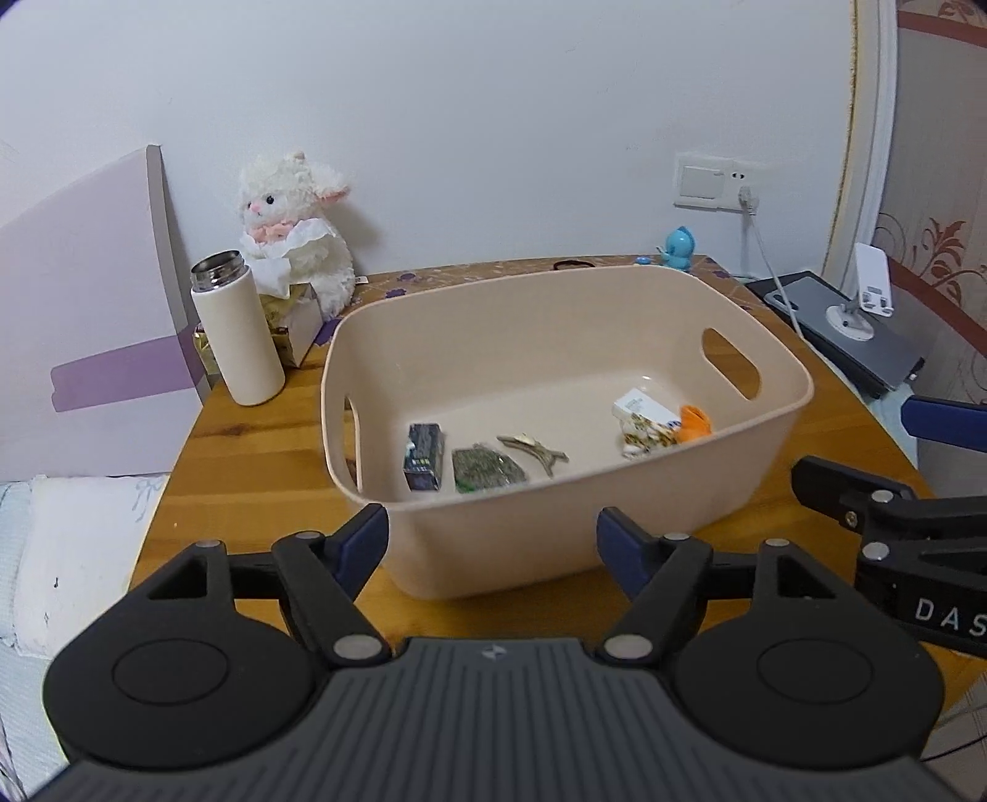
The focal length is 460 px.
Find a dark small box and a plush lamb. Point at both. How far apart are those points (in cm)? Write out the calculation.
Dark small box: pixel (424, 457), depth ≈ 33.9 cm
Plush lamb: pixel (297, 229), depth ≈ 49.7 cm
Difference across the image ≈ 31.5 cm
Depth difference = 49.7 - 33.9 = 15.8 cm
Distance = √(difference across the image² + depth difference²) = √(31.5² + 15.8²) = 35.2 cm
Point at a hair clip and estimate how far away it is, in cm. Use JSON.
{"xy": [534, 451], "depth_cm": 36.4}
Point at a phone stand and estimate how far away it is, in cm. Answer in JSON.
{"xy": [858, 321], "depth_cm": 59.2}
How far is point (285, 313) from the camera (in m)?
0.465
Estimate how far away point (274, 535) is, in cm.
31.3
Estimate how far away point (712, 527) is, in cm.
30.3
